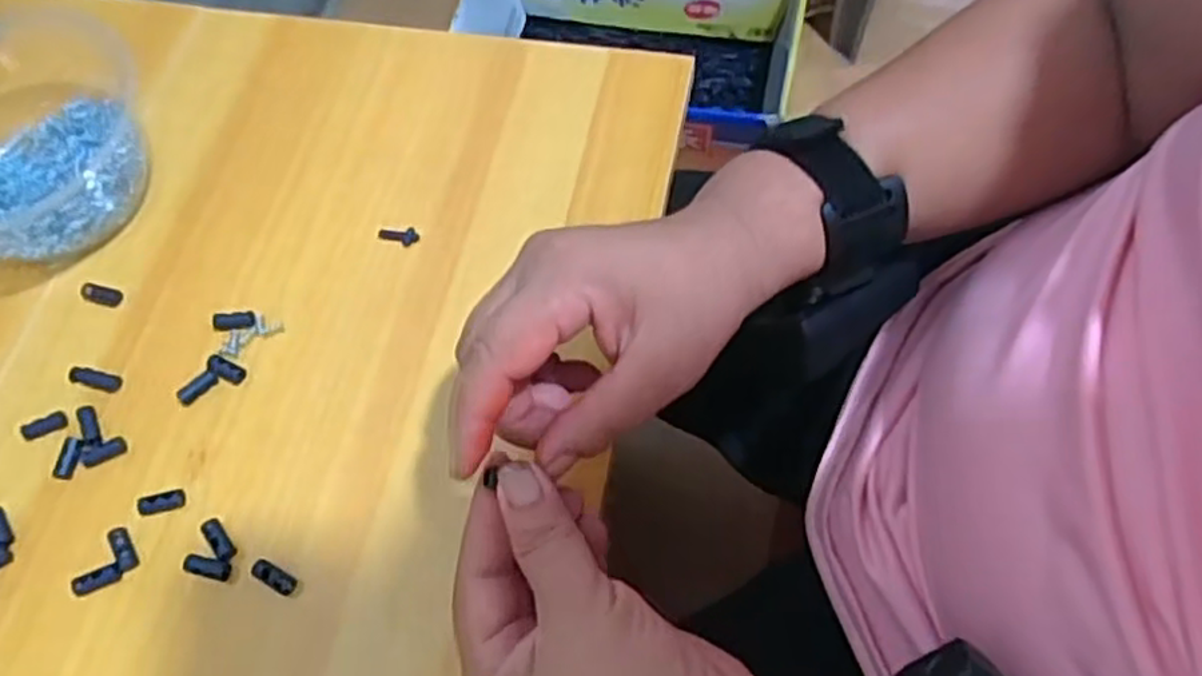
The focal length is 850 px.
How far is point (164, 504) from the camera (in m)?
0.367
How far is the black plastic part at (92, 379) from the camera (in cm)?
39.9
